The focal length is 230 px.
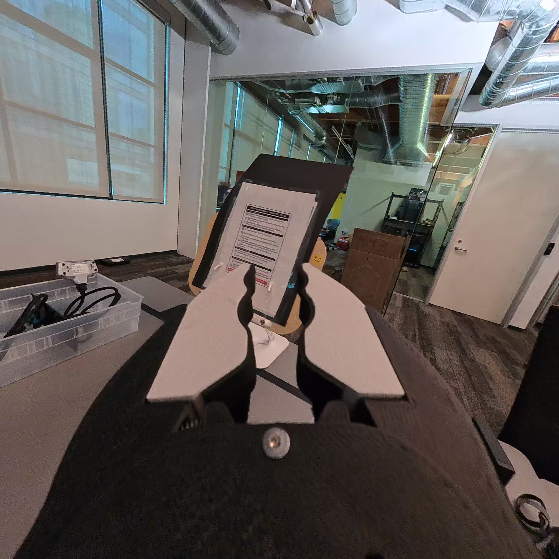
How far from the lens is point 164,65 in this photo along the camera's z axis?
2.895 meters

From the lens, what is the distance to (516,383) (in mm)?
2003

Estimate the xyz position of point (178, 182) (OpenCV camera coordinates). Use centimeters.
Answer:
(-148.5, -142.5, 346.3)

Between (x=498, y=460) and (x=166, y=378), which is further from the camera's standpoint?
(x=498, y=460)

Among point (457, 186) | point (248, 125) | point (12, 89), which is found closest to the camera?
point (12, 89)

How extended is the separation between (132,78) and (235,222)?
3.329 metres

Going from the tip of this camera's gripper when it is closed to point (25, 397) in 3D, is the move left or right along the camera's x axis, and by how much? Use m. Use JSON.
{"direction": "left", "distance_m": 0.440}

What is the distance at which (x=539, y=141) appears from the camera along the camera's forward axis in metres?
2.759

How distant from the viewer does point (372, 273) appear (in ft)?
8.829

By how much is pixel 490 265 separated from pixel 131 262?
15.738 ft

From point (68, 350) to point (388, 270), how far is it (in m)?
2.694

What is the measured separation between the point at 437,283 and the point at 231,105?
14.438 feet

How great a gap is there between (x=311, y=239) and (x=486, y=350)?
9.835 feet

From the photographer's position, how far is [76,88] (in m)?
2.272

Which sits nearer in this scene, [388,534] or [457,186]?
[388,534]

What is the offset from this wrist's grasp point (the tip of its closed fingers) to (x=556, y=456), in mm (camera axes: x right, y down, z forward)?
(658, 428, 412)

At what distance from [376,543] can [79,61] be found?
360.4cm

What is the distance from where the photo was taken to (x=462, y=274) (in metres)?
3.362

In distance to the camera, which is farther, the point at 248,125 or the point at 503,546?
the point at 248,125

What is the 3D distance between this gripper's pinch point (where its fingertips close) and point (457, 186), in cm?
440.9

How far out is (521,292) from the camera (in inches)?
121.10

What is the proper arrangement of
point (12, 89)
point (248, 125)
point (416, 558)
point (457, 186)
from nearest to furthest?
point (416, 558) → point (12, 89) → point (457, 186) → point (248, 125)

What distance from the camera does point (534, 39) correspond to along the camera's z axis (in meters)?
1.764

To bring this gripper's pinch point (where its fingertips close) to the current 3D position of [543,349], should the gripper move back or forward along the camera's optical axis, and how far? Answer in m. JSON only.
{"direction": "forward", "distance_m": 0.434}

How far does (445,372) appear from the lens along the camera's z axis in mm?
1960

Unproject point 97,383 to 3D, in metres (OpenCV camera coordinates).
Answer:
(-0.358, 0.203, 0.461)

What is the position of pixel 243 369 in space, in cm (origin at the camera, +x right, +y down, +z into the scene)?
(-1.1, 2.7, 7.1)
